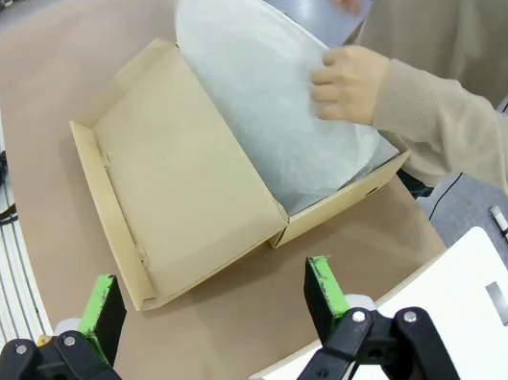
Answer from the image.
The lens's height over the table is 47.9 cm.
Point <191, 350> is 0.0 cm above the table.
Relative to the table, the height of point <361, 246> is 0.0 cm.
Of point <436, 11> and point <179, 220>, point <179, 220> is lower.
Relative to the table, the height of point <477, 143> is 23.3 cm.
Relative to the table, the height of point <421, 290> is 13.7 cm.
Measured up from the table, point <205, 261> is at 5.5 cm.
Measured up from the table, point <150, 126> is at 6.7 cm.
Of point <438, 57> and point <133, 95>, point <438, 57> is higher.
